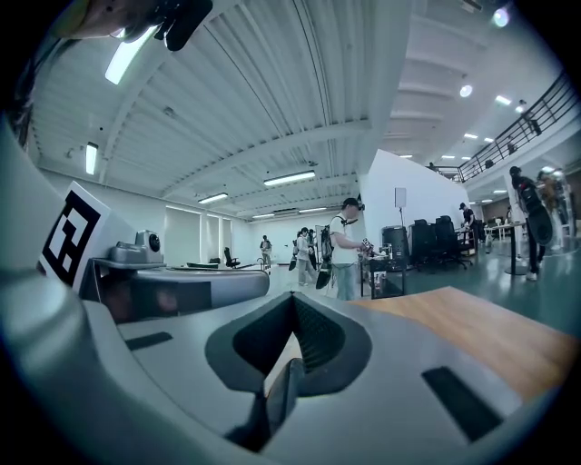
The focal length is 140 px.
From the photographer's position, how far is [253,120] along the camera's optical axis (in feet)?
5.464

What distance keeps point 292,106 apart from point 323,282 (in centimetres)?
242.5

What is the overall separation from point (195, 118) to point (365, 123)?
2499mm

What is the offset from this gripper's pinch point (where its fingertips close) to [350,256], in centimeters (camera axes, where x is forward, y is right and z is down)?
(143.7, 68.9, 29.3)

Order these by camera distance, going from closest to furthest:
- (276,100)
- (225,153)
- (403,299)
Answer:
(403,299), (276,100), (225,153)

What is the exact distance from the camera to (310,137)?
1.932 meters

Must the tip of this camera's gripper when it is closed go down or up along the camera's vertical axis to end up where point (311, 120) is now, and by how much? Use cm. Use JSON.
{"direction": "up", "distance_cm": 166.6}

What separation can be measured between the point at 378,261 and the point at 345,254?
50.0 cm

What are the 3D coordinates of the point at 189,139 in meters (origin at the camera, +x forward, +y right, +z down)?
(1.750, -1.764, -1.493)

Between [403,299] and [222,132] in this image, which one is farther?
[222,132]

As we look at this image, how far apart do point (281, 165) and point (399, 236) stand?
10.611ft

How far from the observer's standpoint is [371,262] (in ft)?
5.302

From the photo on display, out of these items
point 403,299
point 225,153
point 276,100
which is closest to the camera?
point 403,299

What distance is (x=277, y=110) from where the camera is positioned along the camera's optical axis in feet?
5.044

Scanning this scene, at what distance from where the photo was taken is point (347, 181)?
359.7 centimetres

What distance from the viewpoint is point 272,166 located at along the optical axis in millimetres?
3002

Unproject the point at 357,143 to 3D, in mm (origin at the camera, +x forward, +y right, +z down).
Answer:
(2222, 1204, -1600)

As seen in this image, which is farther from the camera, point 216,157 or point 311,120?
point 216,157

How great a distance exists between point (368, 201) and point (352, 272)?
2282 millimetres

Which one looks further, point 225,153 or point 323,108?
point 225,153

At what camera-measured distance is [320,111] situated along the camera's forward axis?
5.157 ft

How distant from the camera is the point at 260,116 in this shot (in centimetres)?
161.3

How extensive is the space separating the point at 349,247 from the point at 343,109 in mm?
1895

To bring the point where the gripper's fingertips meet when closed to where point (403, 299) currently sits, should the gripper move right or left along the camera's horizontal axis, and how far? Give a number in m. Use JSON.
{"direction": "right", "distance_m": 0.699}

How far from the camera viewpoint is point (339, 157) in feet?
8.993

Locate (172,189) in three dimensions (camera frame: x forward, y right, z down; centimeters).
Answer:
(305.9, -343.8, -108.1)

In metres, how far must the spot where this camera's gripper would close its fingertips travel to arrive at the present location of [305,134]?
2.398
